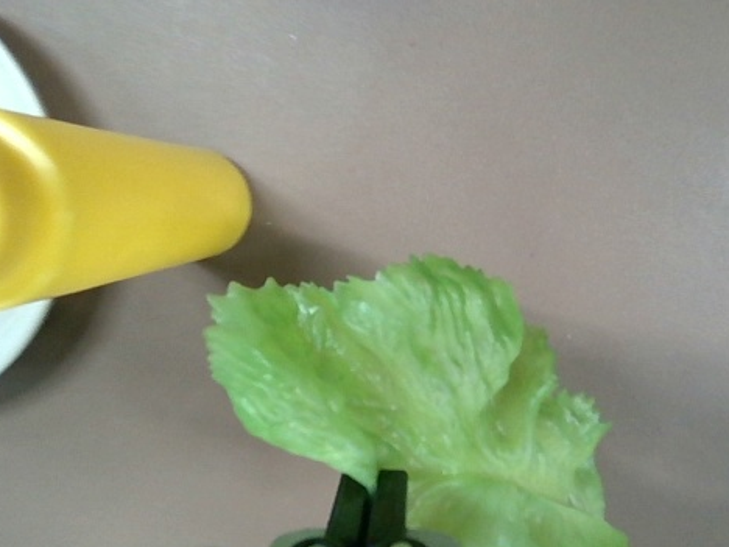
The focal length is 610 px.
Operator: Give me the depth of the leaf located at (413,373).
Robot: Looks like 15.3 centimetres.
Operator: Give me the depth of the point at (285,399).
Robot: Looks like 15.2 centimetres.
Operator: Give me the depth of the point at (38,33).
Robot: Looks like 27.2 centimetres.
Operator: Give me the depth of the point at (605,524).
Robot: Looks like 15.9 centimetres.
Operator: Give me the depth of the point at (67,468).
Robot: Looks like 29.6 centimetres.
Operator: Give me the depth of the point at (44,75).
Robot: Looks like 27.4 centimetres.
